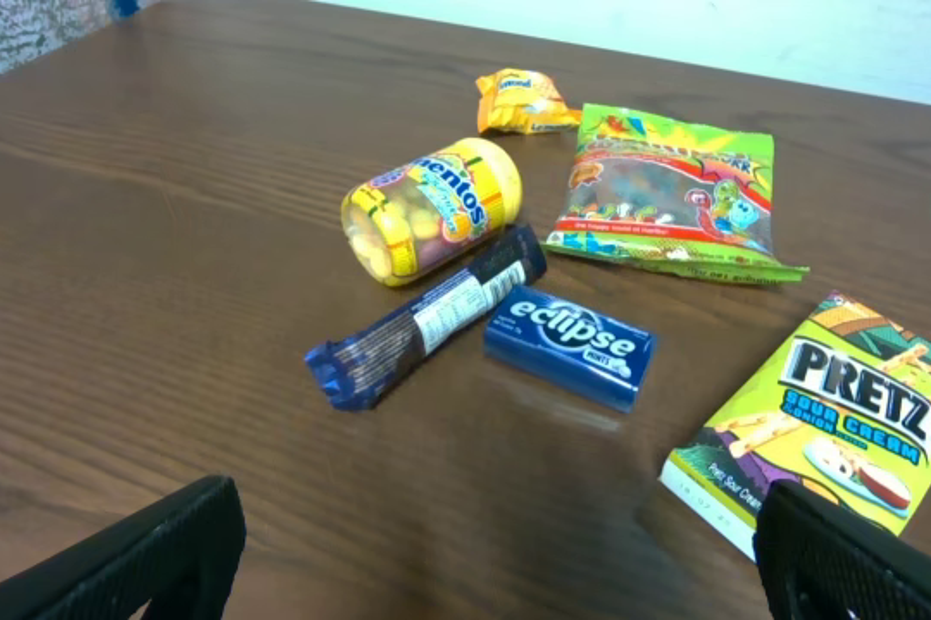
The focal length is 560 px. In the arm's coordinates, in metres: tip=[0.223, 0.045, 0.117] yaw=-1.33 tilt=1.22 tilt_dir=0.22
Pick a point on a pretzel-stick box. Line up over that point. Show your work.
Pretzel-stick box: pixel (845, 421)
Going straight down, the gripper lands: below the image
Error right in the image ≈ 0.150 m
Error up in the image ≈ 0.086 m
Image right, in the arm's axes = (cos(yaw), sin(yaw)) = (cos(-1.33), sin(-1.33)) = (0.238, -0.971)
Image up, in the arm's axes = (-sin(yaw), cos(yaw)) = (0.971, 0.238)
Move = error right × image right + error up × image up = 0.150 × (0.238, -0.971) + 0.086 × (0.971, 0.238) = (0.119, -0.125) m
Target = tip + move = (0.223, 0.045) + (0.119, -0.125) = (0.342, -0.080) m
Distance to move = √(0.119² + (-0.125)²) = 0.173 m
Already lined up (within 0.02 m)? 0.173 ≥ 0.02, so no
